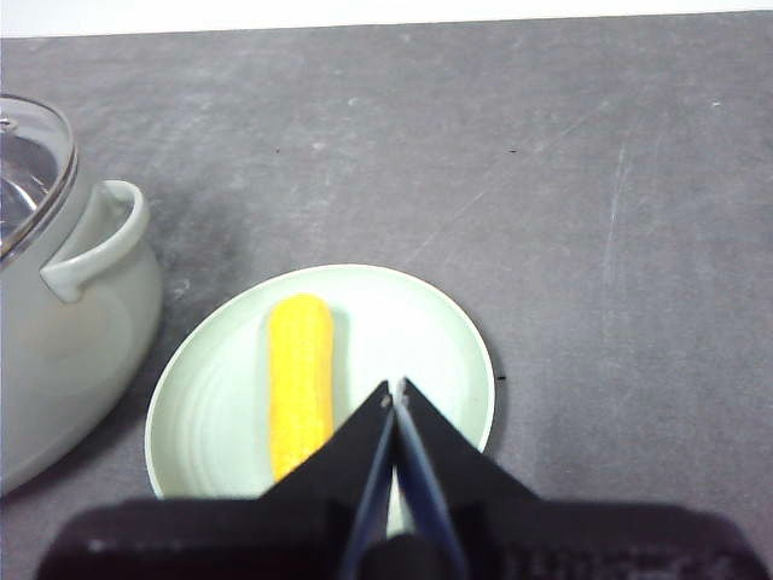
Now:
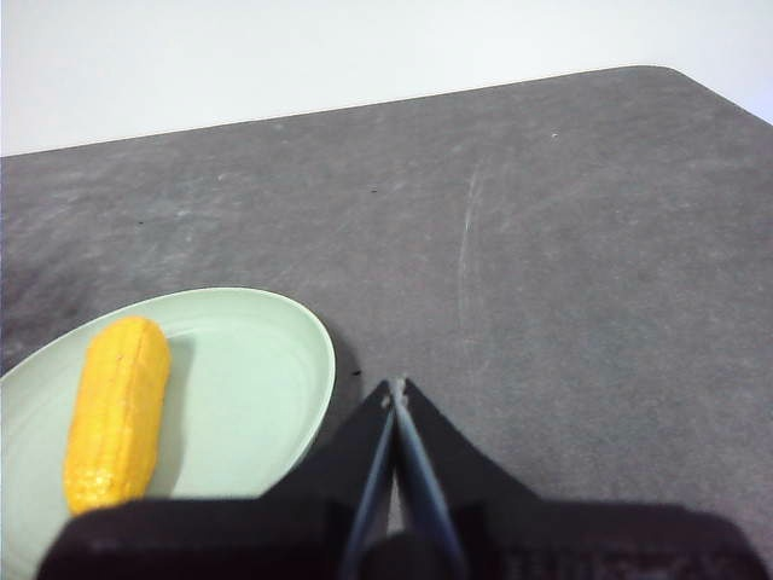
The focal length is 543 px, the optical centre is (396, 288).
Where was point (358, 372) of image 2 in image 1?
[503, 378]
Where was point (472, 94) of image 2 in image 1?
[623, 23]
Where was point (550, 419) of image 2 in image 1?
[688, 468]
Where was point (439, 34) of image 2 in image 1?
out of view
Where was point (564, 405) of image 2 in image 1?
[702, 454]
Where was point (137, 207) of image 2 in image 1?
[271, 129]
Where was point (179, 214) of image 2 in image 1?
[315, 147]
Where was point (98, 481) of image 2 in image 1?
hidden
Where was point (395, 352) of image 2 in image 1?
[539, 361]
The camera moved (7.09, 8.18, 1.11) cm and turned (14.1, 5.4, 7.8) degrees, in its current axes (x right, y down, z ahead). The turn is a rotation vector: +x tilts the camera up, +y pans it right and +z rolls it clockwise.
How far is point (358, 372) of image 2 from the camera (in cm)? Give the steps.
Match in image 1: (503, 378)
Lens distortion: small
Without the rotation = (503, 378) rotated by (-14.1, -5.4, -7.8) degrees = (477, 508)
Shift in y = 508 - 372 = 136 px
Pixels from centre = 508 - 288 = 220 px
Depth = (focal length · move down - pixels from centre · move ahead) / shift = (543 · 8.18 - 220 · 1.11) / 136 = (4441.74 - 244.2) / 136 = 4197.54 / 136 = 30.9 cm
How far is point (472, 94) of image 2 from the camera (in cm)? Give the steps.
Match in image 1: (623, 23)
Lens distortion: small
Without the rotation = (623, 23) rotated by (-14.1, -5.4, -7.8) degrees = (524, 157)
Shift in y = 157 - 94 = 63 px
Pixels from centre = 157 - 288 = -131 px
Depth = (focal length · move down - pixels from centre · move ahead) / shift = (543 · 8.18 - (-131) · 1.11) / 63 = (4441.74 - (-145.41)) / 63 = 4587.15 / 63 = 72.8 cm
